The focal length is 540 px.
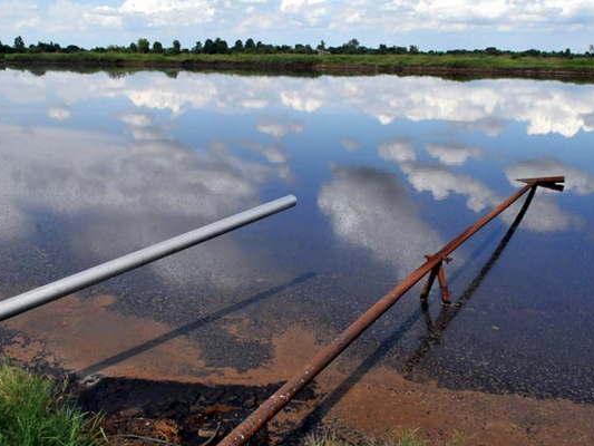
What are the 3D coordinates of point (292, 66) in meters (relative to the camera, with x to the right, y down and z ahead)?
(-0.57, -20.24, 69.34)

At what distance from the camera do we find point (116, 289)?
7132mm

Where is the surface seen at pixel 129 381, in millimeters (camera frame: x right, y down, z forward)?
(-1601, 1522, 5177)

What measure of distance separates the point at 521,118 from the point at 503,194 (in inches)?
589

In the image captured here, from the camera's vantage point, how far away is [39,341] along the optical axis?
587 cm

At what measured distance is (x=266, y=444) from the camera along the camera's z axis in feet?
14.2

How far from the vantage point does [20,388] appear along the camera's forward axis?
4125 mm

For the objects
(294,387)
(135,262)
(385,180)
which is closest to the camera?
(294,387)

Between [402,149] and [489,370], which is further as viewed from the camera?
[402,149]

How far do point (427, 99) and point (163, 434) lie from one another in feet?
104

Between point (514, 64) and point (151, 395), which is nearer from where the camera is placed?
point (151, 395)

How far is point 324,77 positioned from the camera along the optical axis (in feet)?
181

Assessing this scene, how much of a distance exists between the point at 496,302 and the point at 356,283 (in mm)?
1883

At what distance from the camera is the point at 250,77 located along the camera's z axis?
53396 millimetres

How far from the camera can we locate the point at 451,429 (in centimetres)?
460

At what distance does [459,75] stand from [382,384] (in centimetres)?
6288

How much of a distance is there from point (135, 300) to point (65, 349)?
1.24 metres

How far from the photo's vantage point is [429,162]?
15.8m

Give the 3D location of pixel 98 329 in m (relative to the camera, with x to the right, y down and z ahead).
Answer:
(-2.25, 1.21, 6.15)

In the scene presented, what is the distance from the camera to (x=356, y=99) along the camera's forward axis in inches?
1269

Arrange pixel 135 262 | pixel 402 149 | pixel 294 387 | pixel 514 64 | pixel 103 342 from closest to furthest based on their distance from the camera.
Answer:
pixel 294 387 < pixel 135 262 < pixel 103 342 < pixel 402 149 < pixel 514 64

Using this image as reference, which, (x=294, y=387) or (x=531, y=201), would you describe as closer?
(x=294, y=387)

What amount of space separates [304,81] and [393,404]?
45709 mm
